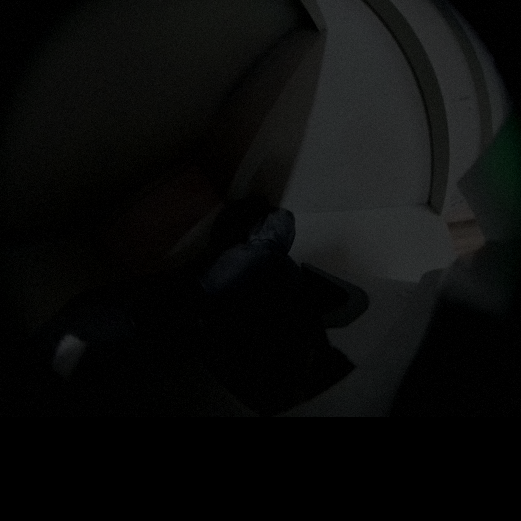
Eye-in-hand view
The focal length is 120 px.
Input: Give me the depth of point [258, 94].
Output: around 12.0 cm
